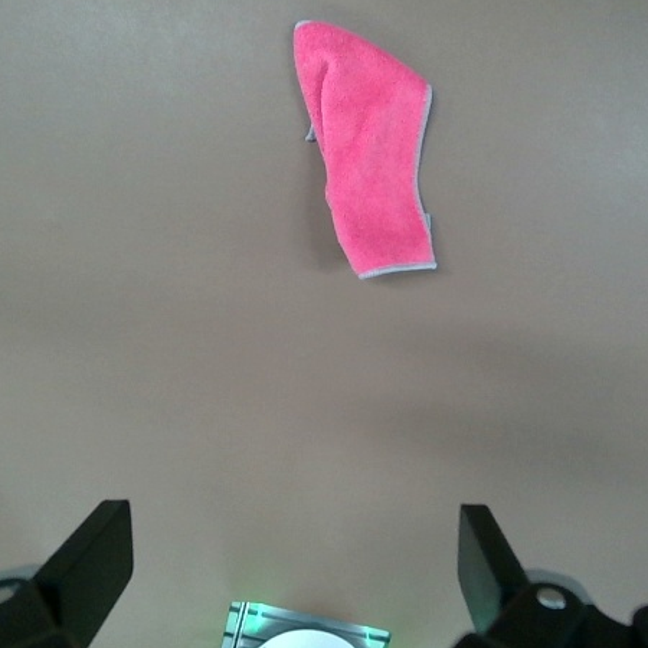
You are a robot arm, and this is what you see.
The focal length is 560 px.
After a 0.8 m push forward along its pointing axis, is the end effector still shy of the pink-red towel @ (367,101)? Format: JSON
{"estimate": false}
How far do you have to raise or lower the gripper, in its own frame, to point straight at the pink-red towel? I need it in m. Format: JSON Positive means down.
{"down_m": -0.205}
how far left-right is the pink-red towel relative to the hand
I need it in m. Format: JSON Positive means left.
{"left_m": -0.041}
